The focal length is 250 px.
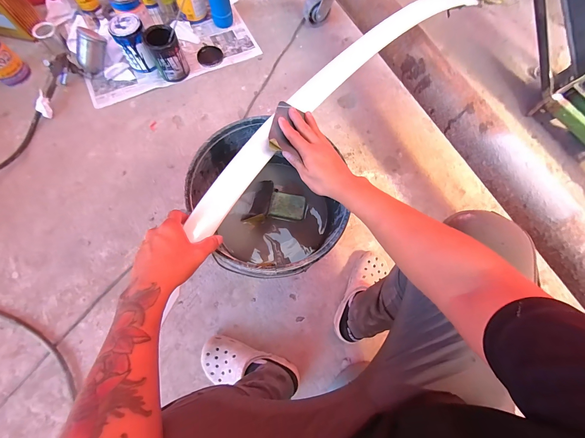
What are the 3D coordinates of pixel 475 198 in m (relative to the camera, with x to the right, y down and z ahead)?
(0.594, -0.065, 0.821)

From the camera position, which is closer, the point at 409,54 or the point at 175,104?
the point at 409,54

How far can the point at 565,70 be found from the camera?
38.33 inches

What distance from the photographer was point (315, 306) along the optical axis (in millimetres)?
706

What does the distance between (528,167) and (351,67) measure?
17.92 inches

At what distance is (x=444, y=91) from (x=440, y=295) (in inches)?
23.25

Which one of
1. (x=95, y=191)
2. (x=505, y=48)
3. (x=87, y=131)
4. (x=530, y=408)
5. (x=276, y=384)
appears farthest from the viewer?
(x=505, y=48)

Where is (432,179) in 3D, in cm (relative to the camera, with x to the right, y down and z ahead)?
(46.5, -13.3, 84.5)

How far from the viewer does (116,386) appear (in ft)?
0.76

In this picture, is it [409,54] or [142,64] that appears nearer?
[409,54]

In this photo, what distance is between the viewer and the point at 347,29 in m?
1.00

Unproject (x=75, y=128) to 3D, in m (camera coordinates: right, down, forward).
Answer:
(-0.740, -0.308, 0.864)

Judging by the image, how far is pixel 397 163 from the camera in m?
0.85

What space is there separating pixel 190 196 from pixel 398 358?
1.429 feet

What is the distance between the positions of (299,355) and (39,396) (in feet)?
2.09

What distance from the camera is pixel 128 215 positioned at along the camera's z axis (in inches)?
29.87

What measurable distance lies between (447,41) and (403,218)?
3.718 feet

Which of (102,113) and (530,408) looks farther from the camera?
(102,113)

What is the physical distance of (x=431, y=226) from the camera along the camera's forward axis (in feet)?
1.02

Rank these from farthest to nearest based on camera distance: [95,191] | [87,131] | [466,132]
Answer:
[87,131], [95,191], [466,132]

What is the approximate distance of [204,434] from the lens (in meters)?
0.28

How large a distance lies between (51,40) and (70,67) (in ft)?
0.33

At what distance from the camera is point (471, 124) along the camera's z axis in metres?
0.62
